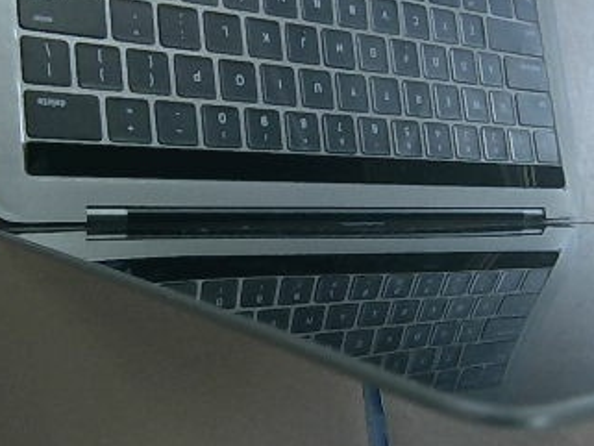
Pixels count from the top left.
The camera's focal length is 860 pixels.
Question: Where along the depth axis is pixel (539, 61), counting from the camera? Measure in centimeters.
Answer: 44.8 centimeters.

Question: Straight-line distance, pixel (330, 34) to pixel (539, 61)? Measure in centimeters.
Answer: roughly 13.8 centimeters

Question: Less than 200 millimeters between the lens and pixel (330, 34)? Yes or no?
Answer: No.

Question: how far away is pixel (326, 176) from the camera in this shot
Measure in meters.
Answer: The depth is 0.351 meters.

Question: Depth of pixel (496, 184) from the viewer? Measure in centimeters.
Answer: The depth is 41.2 centimeters.

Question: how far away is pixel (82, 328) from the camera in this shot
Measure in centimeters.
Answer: 28.8 centimeters or so.

